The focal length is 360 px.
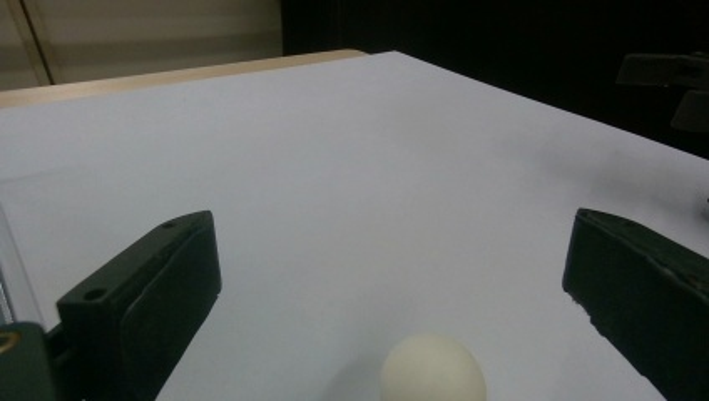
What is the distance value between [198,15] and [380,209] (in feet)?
5.103

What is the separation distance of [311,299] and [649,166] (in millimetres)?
413

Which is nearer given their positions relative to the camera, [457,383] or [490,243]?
[457,383]

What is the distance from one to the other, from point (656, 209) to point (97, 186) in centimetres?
45.2

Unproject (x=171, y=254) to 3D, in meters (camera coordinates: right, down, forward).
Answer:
(-0.035, 0.010, 0.069)

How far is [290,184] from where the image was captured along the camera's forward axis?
276 millimetres

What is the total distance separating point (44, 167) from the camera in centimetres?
25.2

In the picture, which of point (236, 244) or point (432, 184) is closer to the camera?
point (236, 244)

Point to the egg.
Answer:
[433,370]

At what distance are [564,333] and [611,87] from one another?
682 millimetres

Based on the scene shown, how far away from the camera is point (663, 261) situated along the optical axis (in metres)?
0.065

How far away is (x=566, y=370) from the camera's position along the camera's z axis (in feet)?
0.591

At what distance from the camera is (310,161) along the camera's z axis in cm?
30.8

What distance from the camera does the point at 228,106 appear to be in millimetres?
371

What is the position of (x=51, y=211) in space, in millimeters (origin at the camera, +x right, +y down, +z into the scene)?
(-185, 6, 219)

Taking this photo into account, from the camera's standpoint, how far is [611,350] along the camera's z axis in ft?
0.636

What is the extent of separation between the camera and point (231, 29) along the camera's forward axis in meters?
1.583

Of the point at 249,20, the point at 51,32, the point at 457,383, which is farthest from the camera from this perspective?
the point at 249,20
